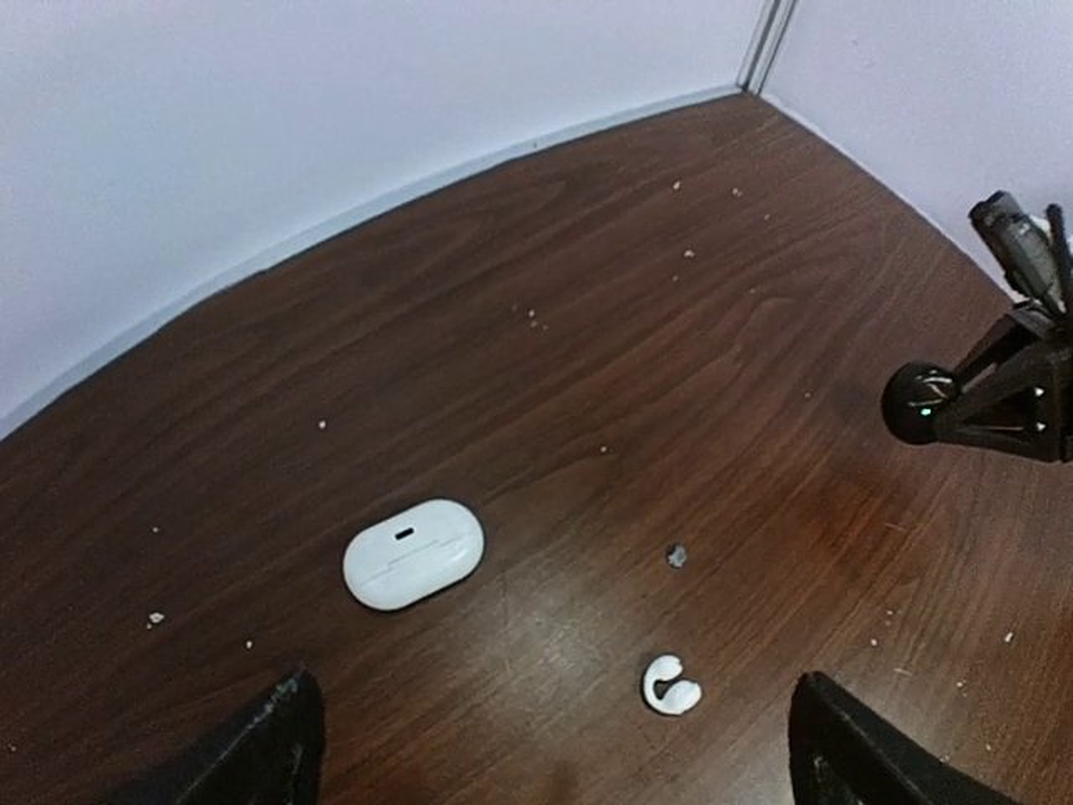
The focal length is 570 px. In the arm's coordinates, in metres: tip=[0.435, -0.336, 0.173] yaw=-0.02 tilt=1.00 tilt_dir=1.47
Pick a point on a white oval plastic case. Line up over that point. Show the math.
White oval plastic case: at (423, 549)
Spot straight below the gripper: (510, 729)
Error right in the picture ≈ -0.043 m
Error up in the picture ≈ 0.076 m
Picture right, in the arm's axes = (cos(yaw), sin(yaw)) = (cos(-0.02), sin(-0.02)) = (1.000, -0.020)
Picture up, in the arm's axes = (-sin(yaw), cos(yaw)) = (0.020, 1.000)
Move = error right × picture right + error up × picture up = -0.043 × (1.000, -0.020) + 0.076 × (0.020, 1.000) = (-0.041, 0.077) m
Target = tip + move = (0.435, -0.336) + (-0.041, 0.077) = (0.394, -0.259) m
Distance to move = √((-0.041)² + 0.077²) = 0.087 m
Already lined up (within 0.02 m)? 0.087 ≥ 0.02, so no
